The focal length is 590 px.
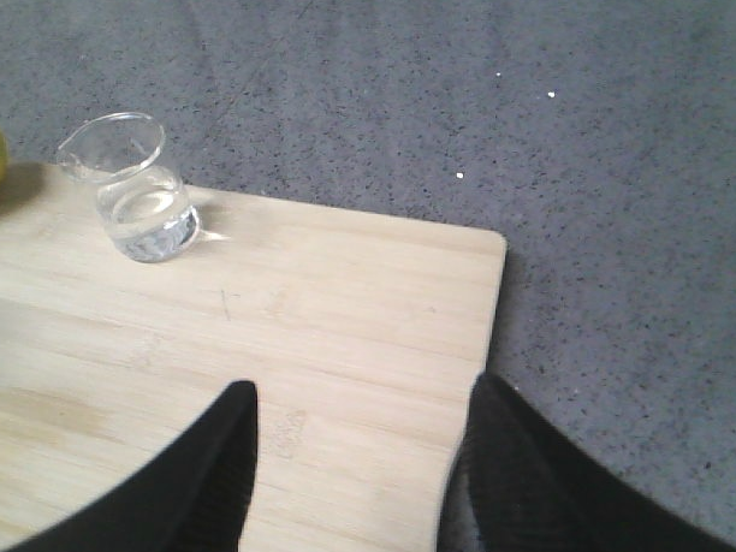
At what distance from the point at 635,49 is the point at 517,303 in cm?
25.0

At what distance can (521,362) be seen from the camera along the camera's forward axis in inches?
10.67

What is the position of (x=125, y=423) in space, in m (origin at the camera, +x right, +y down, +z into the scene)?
(-0.100, 0.061, 0.248)

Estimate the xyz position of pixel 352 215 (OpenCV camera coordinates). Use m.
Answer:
(-0.008, -0.032, 0.313)

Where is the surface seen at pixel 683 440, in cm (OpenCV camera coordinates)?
(12.8, 6.7, 24.3)

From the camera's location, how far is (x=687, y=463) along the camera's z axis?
23.7cm

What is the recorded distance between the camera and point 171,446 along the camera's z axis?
0.288ft

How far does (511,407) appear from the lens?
0.327 ft

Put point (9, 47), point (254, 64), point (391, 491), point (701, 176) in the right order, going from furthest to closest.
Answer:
1. point (9, 47)
2. point (254, 64)
3. point (701, 176)
4. point (391, 491)

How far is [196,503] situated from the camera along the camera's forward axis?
0.076 metres

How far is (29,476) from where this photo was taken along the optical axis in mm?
236

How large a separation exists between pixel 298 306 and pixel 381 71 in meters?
0.230

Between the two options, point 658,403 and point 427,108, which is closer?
point 658,403

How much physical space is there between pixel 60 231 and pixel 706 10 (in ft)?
1.580

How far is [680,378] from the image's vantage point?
0.260m

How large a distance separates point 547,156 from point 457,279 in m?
0.127

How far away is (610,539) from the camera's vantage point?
0.065 metres

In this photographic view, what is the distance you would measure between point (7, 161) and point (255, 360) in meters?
0.233

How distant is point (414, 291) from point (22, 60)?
41.2 cm

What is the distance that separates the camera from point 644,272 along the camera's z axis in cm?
29.8

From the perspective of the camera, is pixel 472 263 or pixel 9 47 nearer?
pixel 472 263

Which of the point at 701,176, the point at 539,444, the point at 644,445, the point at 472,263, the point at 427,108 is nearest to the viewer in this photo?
the point at 539,444

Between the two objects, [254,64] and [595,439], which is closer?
[595,439]
